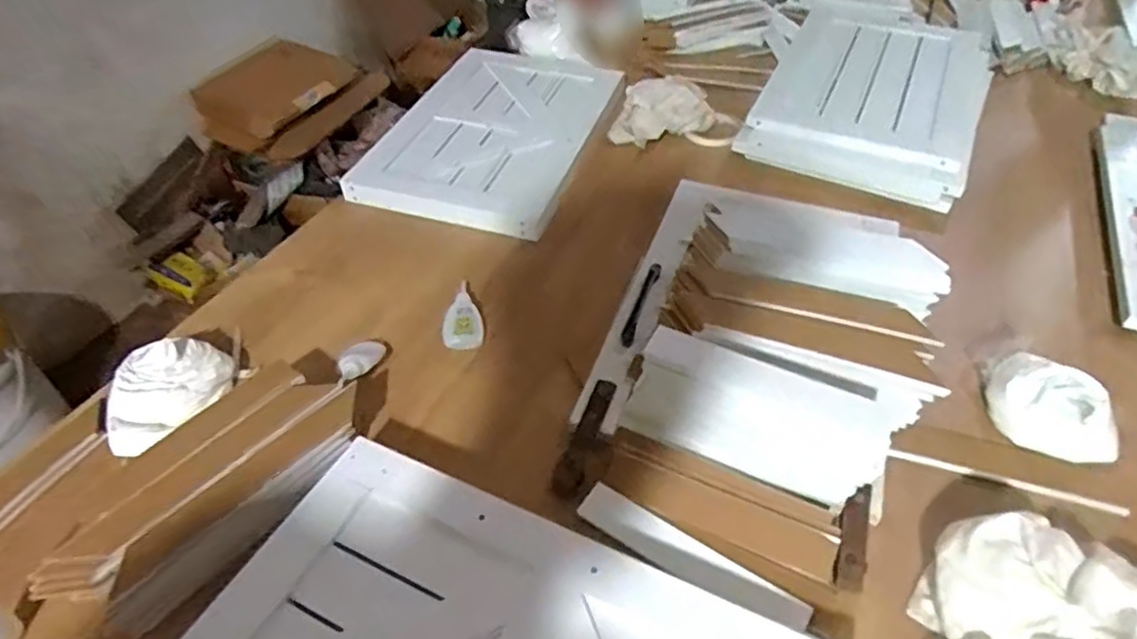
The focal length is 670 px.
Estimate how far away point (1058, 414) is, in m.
0.587
